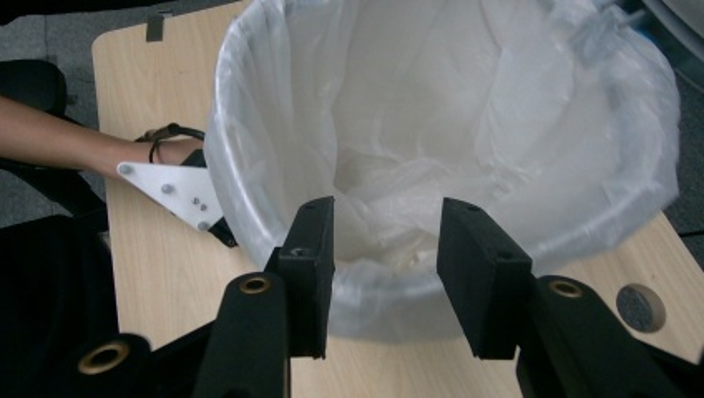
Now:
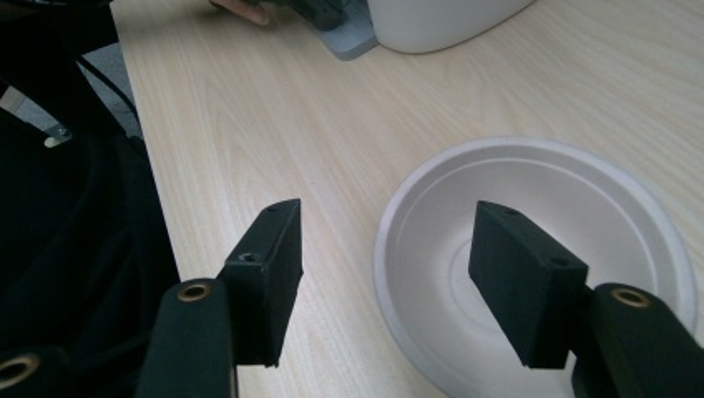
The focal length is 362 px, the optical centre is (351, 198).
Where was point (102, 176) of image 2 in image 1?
[71, 304]
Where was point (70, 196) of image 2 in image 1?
[39, 324]
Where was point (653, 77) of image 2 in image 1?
[495, 381]
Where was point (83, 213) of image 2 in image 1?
[51, 350]
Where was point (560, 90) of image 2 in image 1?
[436, 372]
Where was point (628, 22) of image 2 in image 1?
hidden
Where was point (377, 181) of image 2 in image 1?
out of view
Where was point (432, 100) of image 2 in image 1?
[349, 351]
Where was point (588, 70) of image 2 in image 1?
[459, 360]
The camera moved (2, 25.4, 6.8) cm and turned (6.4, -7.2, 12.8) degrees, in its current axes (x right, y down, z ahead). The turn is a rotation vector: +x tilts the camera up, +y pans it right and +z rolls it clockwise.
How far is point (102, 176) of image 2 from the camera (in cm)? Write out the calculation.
Same point in image 1: (71, 304)
Lens distortion: small
Without the rotation = (71, 304) rotated by (-6.4, 7.2, -12.8) degrees = (159, 392)
Shift in y = 392 − 176 = 216 px
Pixels from centre = 392 − 198 = 194 px
Depth = (focal length × move down − pixels from centre × move ahead) ÷ shift = (362 × 25.4 − 194 × 6.8) ÷ 216 = (9194.8 − 1319.2) ÷ 216 = 7875.6 ÷ 216 = 36.5 cm
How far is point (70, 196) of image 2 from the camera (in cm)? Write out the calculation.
Same point in image 1: (39, 324)
Lens distortion: small
Without the rotation = (39, 324) rotated by (-6.4, 7.2, -12.8) degrees = (134, 417)
Shift in y = 417 − 196 = 221 px
Pixels from centre = 417 − 198 = 219 px
Depth = (focal length × move down − pixels from centre × move ahead) ÷ shift = (362 × 25.4 − 219 × 6.8) ÷ 221 = (9194.8 − 1489.2) ÷ 221 = 7705.6 ÷ 221 = 34.9 cm
